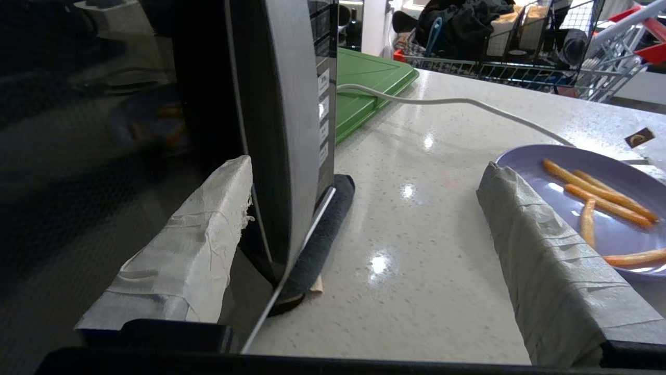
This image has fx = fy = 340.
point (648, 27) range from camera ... 89.2 centimetres.
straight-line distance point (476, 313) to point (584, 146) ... 34.7 centimetres.
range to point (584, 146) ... 46.2 centimetres.
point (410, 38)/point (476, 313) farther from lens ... Point (410, 38).
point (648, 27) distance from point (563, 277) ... 122.0 centimetres.
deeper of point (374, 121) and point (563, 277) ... Point (374, 121).
